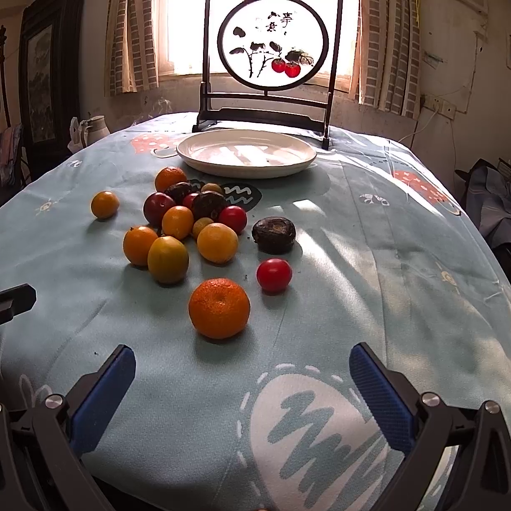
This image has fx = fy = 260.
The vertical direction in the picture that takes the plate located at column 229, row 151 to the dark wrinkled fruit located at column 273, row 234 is down.
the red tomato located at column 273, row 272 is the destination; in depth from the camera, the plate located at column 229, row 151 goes closer
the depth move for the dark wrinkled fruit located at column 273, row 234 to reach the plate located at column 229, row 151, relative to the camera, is farther
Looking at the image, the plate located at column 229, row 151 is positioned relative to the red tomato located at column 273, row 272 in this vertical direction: up.
